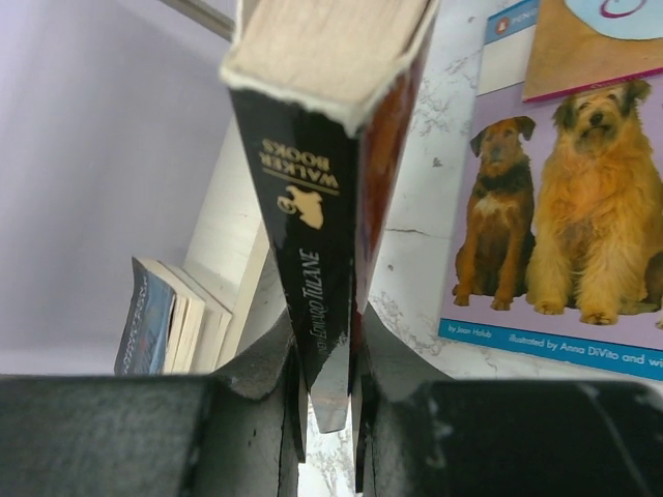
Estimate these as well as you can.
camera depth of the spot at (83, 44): 48 centimeters
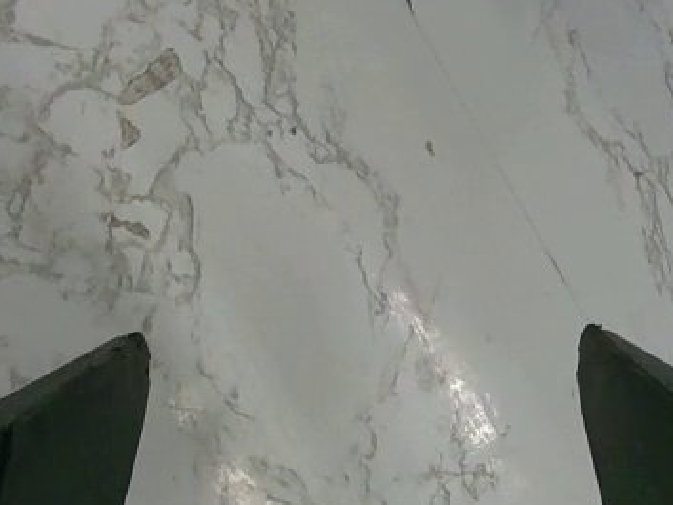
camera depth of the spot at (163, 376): 22 centimeters
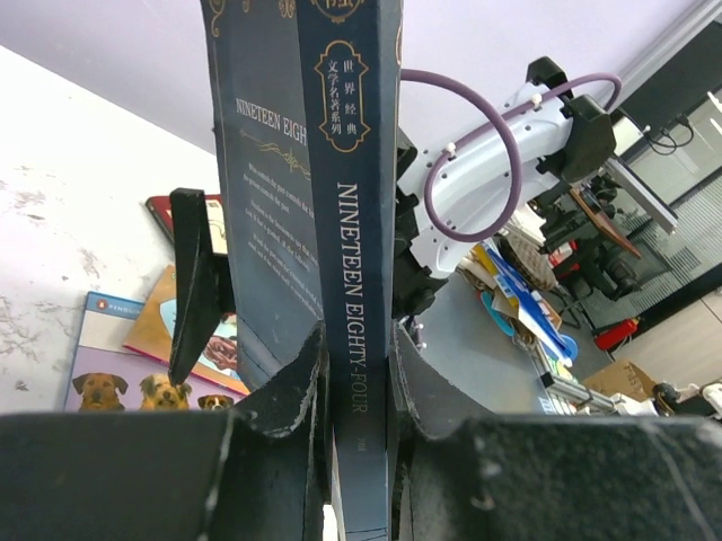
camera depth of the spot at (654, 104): 91 centimeters
